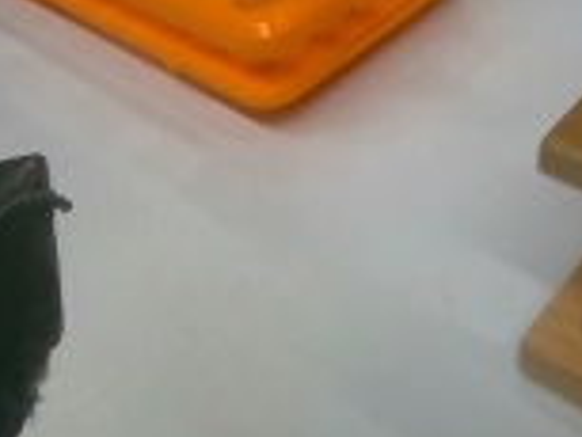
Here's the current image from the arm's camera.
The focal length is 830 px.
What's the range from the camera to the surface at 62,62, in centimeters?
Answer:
36.6 centimeters
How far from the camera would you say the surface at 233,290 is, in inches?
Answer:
10.3 inches
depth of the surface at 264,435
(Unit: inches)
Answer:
8.9 inches
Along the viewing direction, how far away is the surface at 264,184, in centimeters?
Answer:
29.3 centimeters
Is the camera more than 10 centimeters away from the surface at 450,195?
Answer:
yes
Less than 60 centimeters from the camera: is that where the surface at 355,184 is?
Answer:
yes
